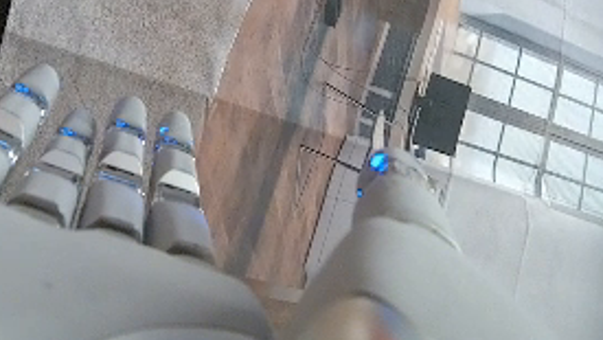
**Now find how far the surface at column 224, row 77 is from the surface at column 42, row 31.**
Looks like 6.7 in.

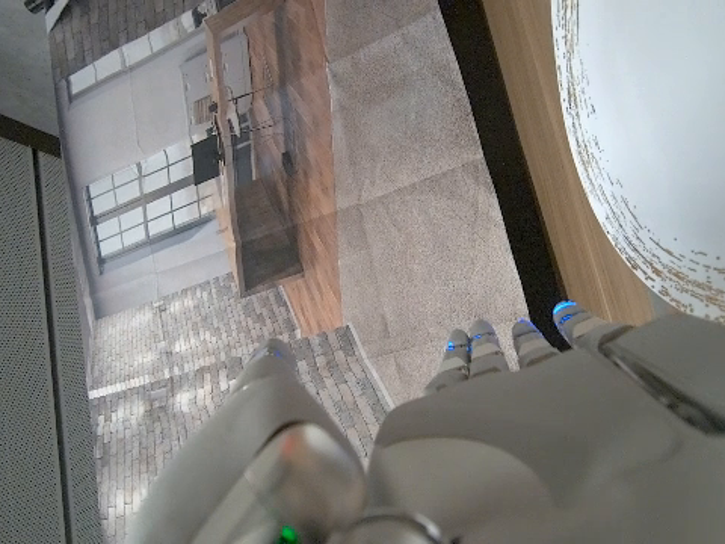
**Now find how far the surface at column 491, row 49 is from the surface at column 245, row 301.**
Looks like 21.1 in.

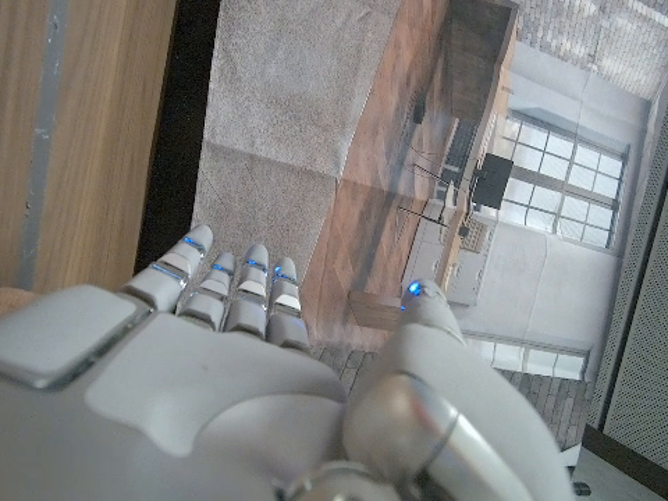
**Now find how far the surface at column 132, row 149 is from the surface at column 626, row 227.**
Looks like 32.6 in.

